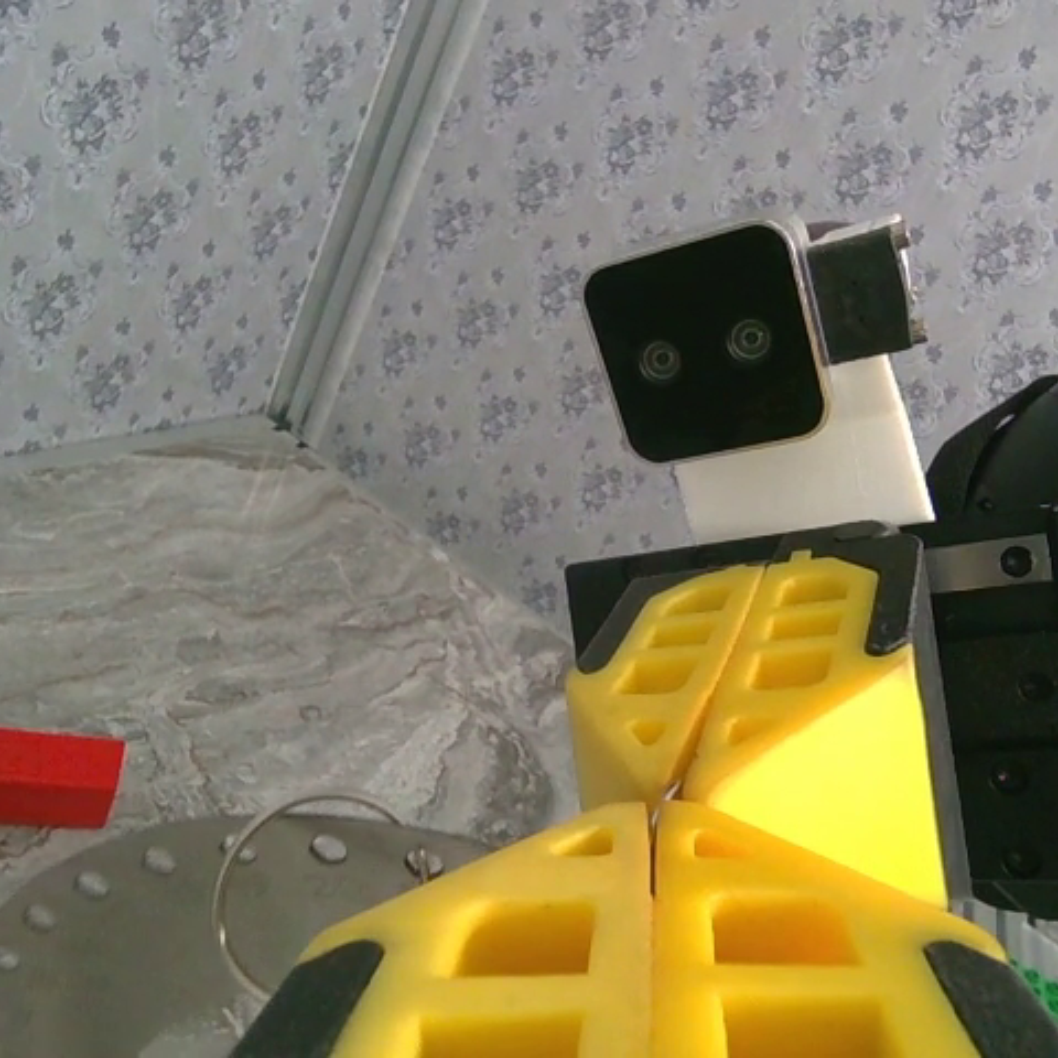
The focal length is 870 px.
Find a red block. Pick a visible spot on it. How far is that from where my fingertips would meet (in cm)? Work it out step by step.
Where the fingertips would meet: pixel (648, 855), depth: about 9.3 cm
Red block: pixel (20, 776), depth: about 37.1 cm
Ahead = object depth - fingertip depth = 37.1 - 9.3 = 27.8 cm
Right of the fingertips: about -26.8 cm
Down from the fingertips: about 7.2 cm
Straight-line distance = sqrt(ahead^2 + right^2 + down^2) = sqrt(27.8^2 + (-26.8)^2 + 7.2^2) = 39.3 cm
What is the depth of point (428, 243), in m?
0.77
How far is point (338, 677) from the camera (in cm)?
55.5
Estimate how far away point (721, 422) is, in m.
0.17
